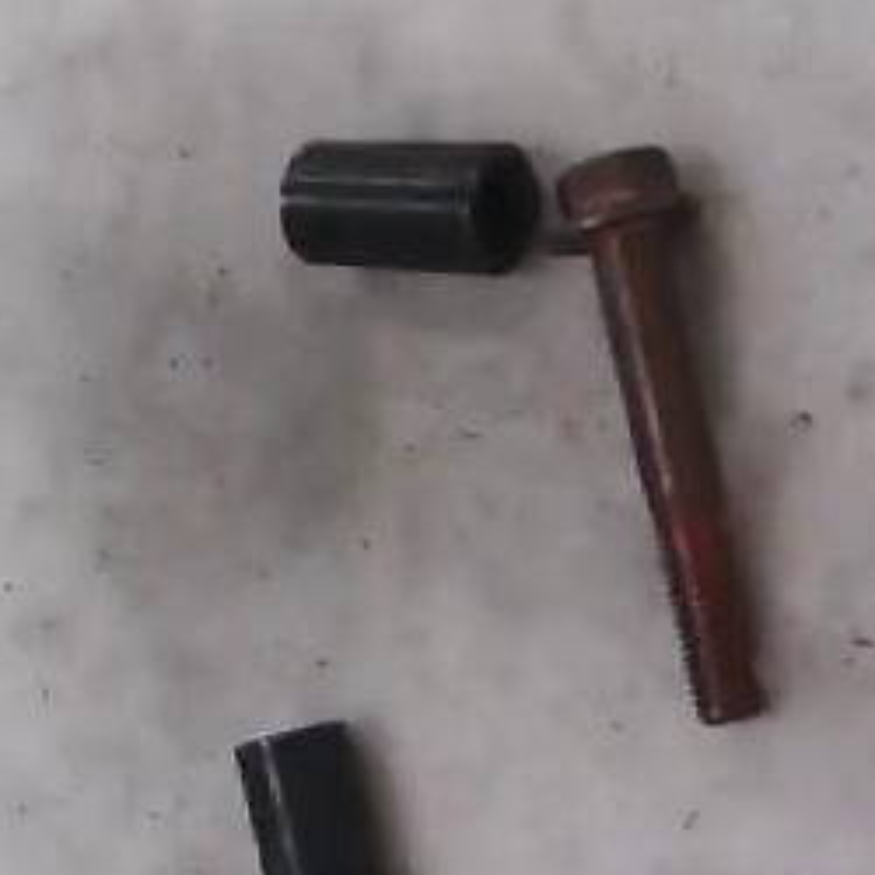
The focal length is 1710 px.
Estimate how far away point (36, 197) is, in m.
0.30
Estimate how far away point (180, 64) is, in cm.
27.6
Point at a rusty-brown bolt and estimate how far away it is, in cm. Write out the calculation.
Pixel: (624, 208)
Endpoints: (615, 152), (729, 721)
Size in the image = √((729 - 615)² + (721 - 152)²) = 580 px
Actual size ≈ 7.3 cm
Depth = focal length × actual size / size in the image = 1710 × 7.3 / 580 = 21.5 cm
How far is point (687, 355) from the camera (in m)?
0.22
